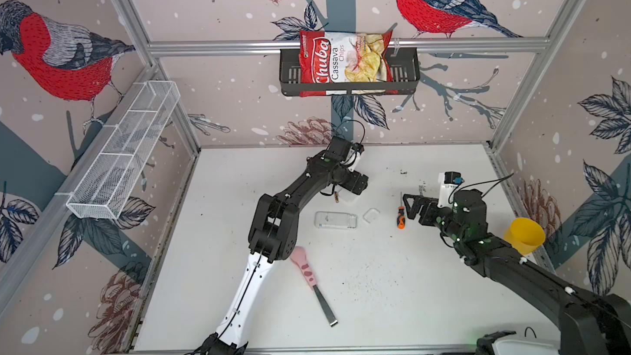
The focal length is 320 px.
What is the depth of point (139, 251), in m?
0.930
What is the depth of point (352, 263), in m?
0.930
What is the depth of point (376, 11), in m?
0.907
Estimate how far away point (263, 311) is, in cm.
84.5
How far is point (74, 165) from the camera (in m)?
0.700
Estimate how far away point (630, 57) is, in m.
0.694
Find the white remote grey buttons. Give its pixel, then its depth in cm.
(323, 220), 100.6 cm
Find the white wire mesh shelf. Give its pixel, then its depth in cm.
(122, 147), 80.3 cm
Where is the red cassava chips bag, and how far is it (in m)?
(330, 62), 0.887 m
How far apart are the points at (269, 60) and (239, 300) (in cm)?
72.2
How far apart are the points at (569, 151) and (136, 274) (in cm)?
128.4
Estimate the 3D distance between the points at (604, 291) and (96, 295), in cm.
125.9
